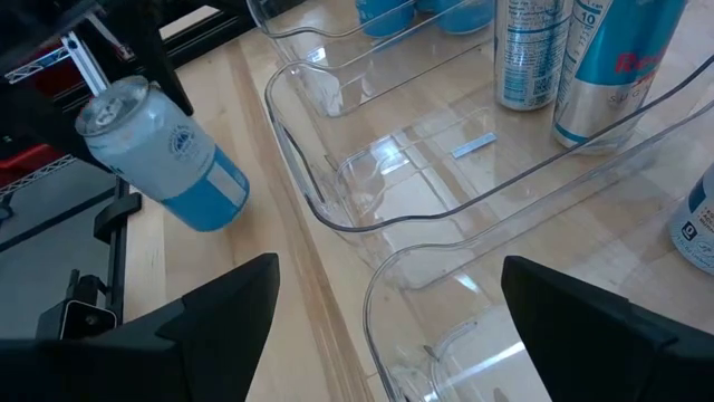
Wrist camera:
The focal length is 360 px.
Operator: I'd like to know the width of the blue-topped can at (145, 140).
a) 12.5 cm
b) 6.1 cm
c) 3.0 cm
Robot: b)
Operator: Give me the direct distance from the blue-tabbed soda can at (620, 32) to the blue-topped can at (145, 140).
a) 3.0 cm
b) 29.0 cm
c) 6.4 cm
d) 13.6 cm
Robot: b)
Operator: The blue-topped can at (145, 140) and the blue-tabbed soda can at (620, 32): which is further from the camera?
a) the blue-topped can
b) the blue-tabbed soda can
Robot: a)
